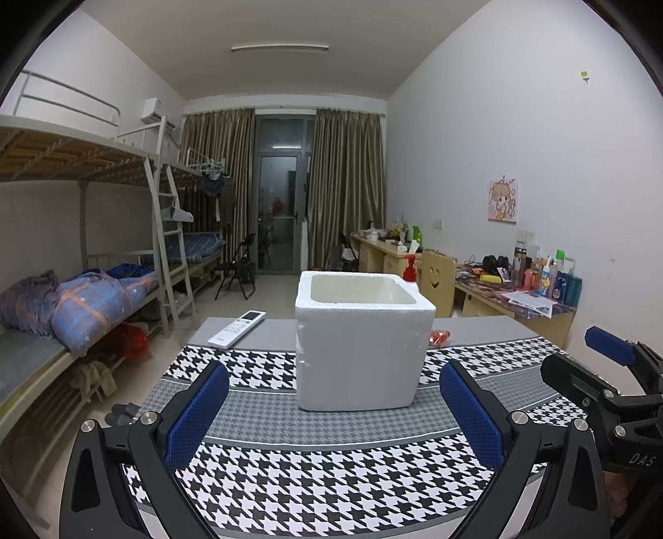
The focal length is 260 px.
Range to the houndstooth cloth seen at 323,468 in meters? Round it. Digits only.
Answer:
0.23
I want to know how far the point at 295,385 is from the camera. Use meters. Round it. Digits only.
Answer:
0.39
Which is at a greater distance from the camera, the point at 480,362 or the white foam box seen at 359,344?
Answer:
point at 480,362
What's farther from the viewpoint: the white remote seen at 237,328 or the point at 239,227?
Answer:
point at 239,227
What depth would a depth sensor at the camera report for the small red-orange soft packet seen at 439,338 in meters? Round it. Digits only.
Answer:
0.52
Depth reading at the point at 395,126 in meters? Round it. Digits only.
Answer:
3.16
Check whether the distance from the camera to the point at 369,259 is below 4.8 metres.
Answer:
yes
